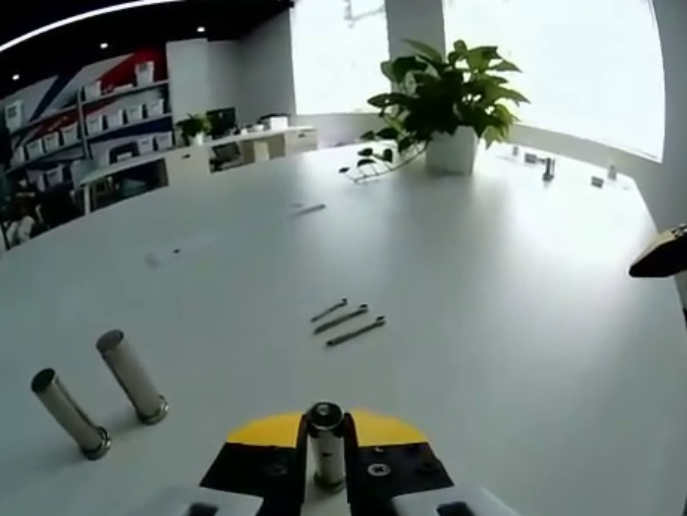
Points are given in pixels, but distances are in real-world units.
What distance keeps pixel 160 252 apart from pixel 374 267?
0.307 meters

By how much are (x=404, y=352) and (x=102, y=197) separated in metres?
4.945

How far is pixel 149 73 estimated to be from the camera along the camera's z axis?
378.8cm

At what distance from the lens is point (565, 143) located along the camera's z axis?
1.690 meters

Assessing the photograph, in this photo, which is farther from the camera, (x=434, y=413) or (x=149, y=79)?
(x=149, y=79)

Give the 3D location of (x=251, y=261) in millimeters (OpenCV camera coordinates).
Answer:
(-109, 4, 358)

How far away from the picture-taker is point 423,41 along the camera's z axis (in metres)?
2.200

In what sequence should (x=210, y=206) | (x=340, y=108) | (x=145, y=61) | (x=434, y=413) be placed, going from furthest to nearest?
(x=145, y=61), (x=340, y=108), (x=210, y=206), (x=434, y=413)

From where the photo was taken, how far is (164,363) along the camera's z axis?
0.682ft

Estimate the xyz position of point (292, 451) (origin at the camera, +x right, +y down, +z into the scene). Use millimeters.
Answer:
(-14, 55, 76)

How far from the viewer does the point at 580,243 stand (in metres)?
0.384

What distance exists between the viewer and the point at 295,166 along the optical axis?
2.994 feet

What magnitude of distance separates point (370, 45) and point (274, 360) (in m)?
3.491

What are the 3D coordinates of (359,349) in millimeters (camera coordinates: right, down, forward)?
(13, 67, 225)

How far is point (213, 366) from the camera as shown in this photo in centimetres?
20.9

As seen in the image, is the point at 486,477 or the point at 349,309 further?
the point at 349,309

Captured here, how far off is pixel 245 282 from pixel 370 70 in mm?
3332

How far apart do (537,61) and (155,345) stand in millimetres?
2574

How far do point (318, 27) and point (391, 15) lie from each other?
53.01 inches

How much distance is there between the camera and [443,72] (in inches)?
26.31

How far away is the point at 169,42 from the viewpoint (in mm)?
3857

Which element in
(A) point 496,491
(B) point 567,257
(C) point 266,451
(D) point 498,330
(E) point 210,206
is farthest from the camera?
(E) point 210,206

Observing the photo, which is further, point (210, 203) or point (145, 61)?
point (145, 61)
